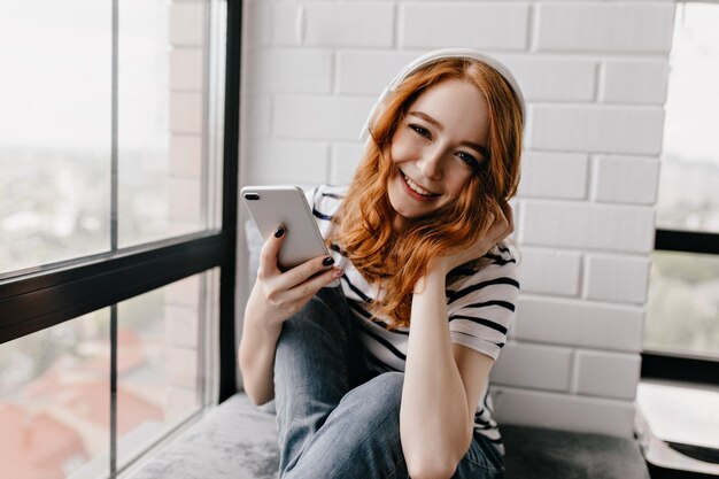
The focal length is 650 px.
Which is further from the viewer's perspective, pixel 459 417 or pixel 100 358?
pixel 100 358

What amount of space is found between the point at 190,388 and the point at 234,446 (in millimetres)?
354

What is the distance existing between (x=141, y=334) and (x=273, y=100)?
0.63 m

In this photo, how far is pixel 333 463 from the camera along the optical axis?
867mm

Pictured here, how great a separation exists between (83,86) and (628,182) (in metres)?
1.10

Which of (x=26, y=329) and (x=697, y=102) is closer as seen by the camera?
(x=26, y=329)

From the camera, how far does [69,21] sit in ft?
3.36

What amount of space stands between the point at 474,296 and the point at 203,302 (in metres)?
0.75

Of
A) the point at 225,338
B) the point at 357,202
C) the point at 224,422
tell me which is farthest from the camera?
the point at 225,338

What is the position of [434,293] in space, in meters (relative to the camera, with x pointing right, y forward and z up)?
(0.12, 1.01, -0.08)

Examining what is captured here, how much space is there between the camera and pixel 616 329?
1.45m

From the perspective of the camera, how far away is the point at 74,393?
110 centimetres

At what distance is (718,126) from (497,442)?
97cm

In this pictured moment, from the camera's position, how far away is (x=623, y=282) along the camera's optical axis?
143 centimetres

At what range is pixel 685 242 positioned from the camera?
63.2 inches

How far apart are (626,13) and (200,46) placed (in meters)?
0.93

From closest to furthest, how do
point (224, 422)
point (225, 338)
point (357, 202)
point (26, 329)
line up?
point (26, 329) < point (357, 202) < point (224, 422) < point (225, 338)

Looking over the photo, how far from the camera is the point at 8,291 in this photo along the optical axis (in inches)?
35.1

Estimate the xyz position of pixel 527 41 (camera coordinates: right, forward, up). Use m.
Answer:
(0.37, 1.42, 0.43)

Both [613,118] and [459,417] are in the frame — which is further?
[613,118]

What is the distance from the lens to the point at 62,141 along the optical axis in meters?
1.03

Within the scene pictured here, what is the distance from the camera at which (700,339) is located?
5.45 ft

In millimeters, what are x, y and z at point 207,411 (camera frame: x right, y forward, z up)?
(-372, 1589, -421)
